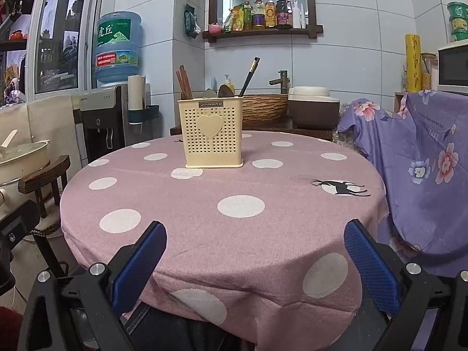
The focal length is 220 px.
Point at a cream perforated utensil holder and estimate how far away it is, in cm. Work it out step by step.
Pixel: (211, 123)
Endpoints: (182, 133), (242, 132)
Apparent span = √((242 - 182)² + (133 - 132)²) = 60 px
Actual span ≈ 13.1 cm
Depth = focal length × actual span / apparent span = 220 × 13.1 / 60 = 48.0 cm
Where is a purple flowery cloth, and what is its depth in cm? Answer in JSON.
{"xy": [439, 144], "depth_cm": 67.4}
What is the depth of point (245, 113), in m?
1.017
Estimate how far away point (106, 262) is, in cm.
19.3
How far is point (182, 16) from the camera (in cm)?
104.1
